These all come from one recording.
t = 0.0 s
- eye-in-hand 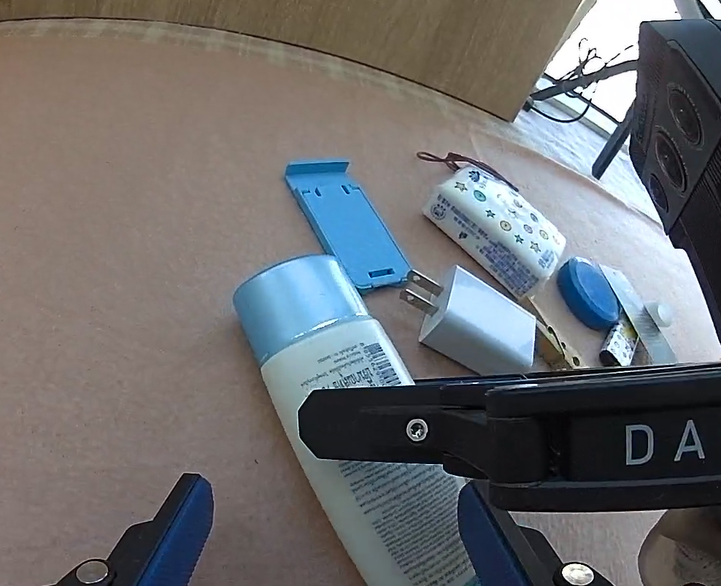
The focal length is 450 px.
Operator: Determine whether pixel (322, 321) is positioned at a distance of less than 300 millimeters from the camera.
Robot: yes
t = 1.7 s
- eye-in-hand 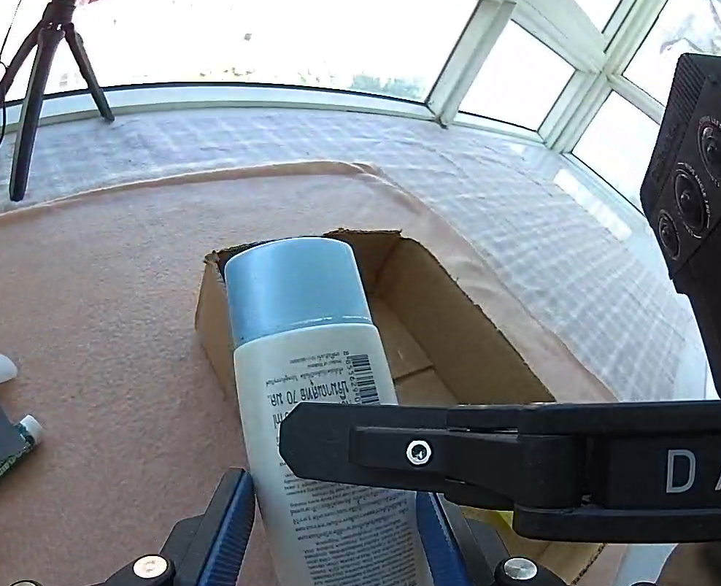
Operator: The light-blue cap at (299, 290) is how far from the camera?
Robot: about 127 millimeters
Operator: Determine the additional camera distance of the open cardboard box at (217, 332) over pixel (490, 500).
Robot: about 178 millimeters
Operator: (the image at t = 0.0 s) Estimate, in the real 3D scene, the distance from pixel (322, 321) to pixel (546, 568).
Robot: about 97 millimeters
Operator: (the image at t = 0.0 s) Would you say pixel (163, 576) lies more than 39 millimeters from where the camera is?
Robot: yes
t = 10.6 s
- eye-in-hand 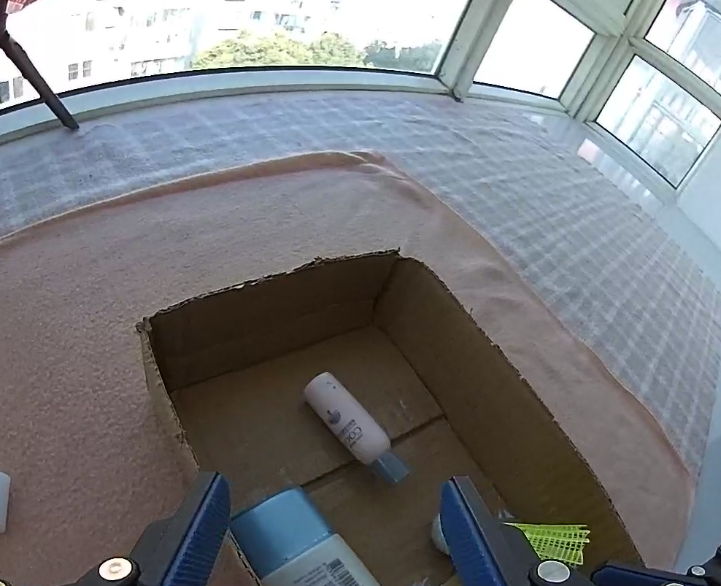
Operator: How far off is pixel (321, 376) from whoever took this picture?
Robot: about 247 millimeters
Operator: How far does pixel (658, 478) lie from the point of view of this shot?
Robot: about 310 millimeters
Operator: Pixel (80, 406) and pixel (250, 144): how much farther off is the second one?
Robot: about 252 millimeters
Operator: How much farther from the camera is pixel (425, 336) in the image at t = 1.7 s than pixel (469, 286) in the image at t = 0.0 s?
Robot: 155 millimeters
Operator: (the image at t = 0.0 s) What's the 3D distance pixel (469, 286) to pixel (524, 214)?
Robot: about 78 millimeters
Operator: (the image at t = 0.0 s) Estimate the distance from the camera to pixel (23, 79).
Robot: about 203 millimeters
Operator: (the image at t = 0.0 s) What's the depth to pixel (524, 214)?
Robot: about 239 millimeters
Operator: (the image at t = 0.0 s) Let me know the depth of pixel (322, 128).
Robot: about 263 millimeters
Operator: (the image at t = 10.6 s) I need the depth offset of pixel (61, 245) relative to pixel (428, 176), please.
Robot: about -253 millimeters
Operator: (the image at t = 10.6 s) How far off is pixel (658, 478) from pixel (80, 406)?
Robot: about 445 millimeters
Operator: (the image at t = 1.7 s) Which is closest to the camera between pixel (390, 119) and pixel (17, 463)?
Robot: pixel (17, 463)
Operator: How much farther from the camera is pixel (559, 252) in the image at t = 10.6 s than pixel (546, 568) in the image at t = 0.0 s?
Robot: 446 millimeters
